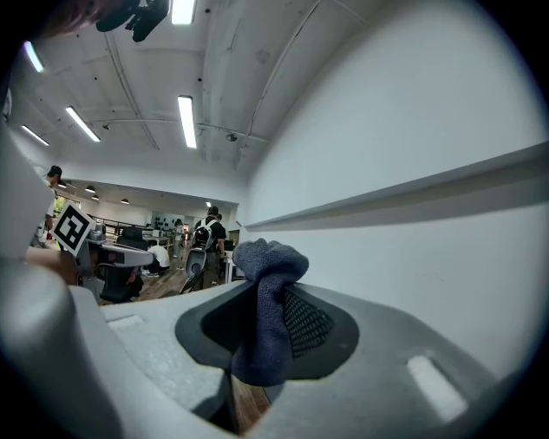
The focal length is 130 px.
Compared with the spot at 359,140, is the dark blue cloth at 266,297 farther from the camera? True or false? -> False.
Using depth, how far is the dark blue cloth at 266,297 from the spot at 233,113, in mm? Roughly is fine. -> That's roughly 2641 mm.
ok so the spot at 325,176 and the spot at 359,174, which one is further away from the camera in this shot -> The spot at 325,176 is more distant.
